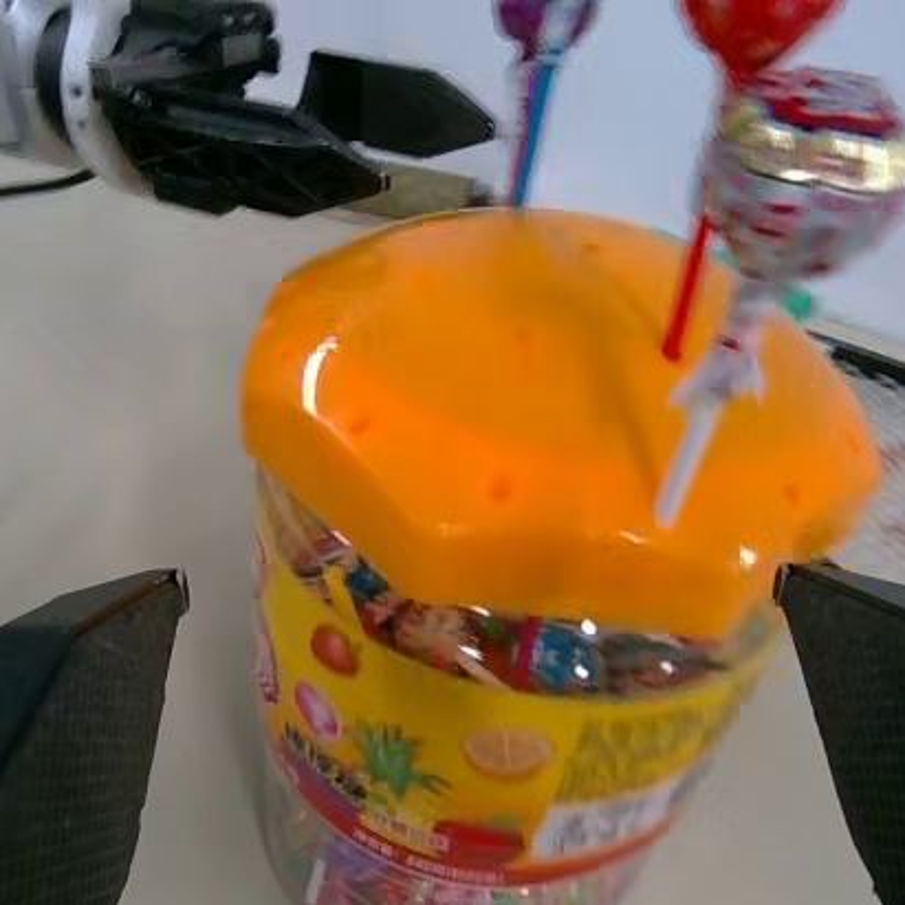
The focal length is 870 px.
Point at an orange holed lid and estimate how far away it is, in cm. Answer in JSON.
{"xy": [461, 384], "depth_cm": 16.9}
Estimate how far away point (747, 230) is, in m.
0.120
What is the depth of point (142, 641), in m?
0.089
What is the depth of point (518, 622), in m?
0.173
